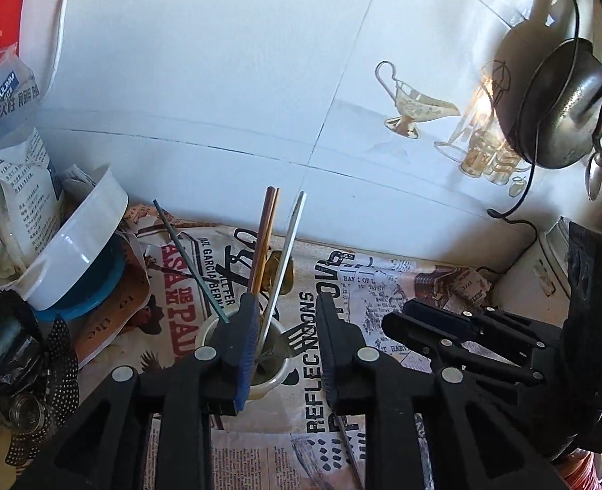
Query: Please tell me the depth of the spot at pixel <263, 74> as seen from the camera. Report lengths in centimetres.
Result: ~25 centimetres
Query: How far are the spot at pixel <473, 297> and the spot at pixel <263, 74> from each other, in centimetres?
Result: ~56 centimetres
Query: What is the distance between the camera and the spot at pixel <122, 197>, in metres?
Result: ~0.26 metres
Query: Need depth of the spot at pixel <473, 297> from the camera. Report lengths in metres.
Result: ~0.50 metres
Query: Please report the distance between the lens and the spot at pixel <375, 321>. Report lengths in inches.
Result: ~17 inches
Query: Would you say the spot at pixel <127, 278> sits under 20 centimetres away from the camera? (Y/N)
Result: N
